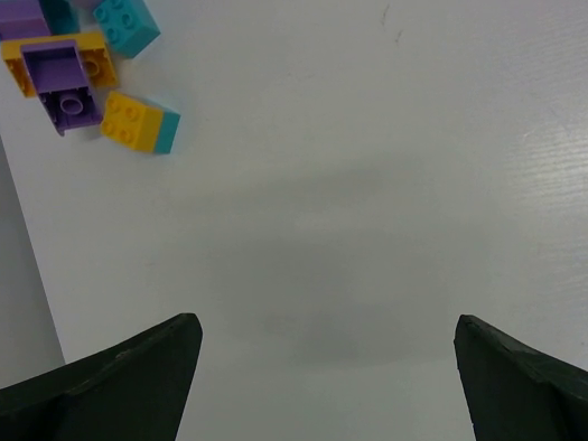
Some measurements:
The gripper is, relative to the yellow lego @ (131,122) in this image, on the right.
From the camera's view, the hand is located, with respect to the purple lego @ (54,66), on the right.
